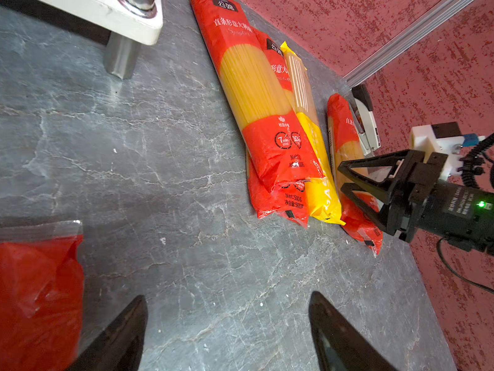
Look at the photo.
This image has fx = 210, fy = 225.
- Relative to the red bag located at (8, 289), is steering to the right a move away from or toward it?
(1) away from
(2) toward
- 1
- Camera's-eye view: which sideways move, right or left, would risk hitting the red spaghetti pack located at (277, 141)?
(1) left
(2) right
- 2
